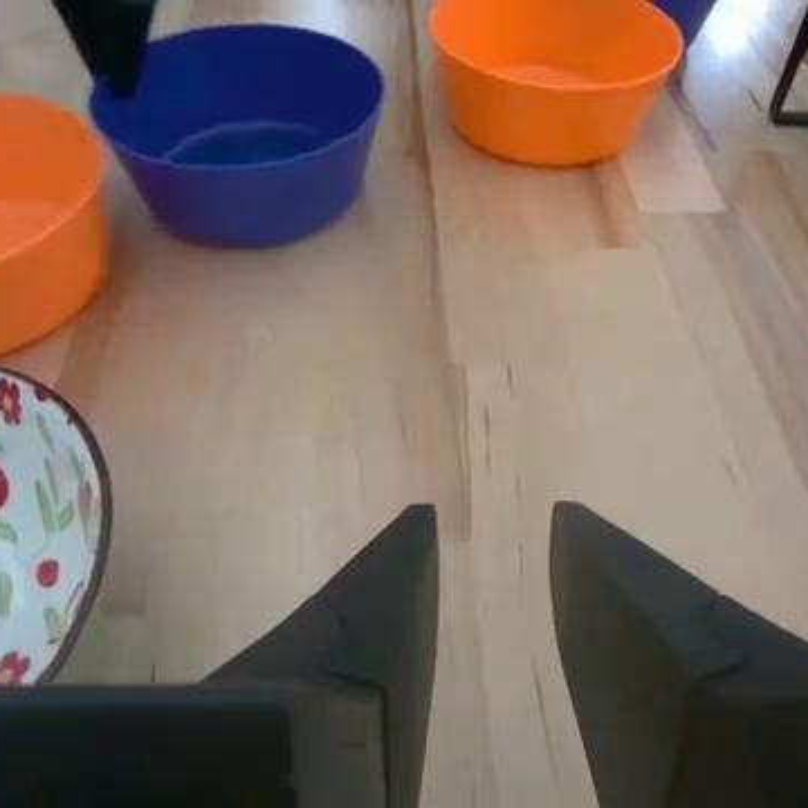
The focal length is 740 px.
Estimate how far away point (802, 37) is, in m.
0.344
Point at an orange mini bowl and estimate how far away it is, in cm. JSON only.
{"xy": [559, 66], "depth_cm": 39.2}
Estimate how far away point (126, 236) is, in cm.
30.3
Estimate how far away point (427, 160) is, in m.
0.345
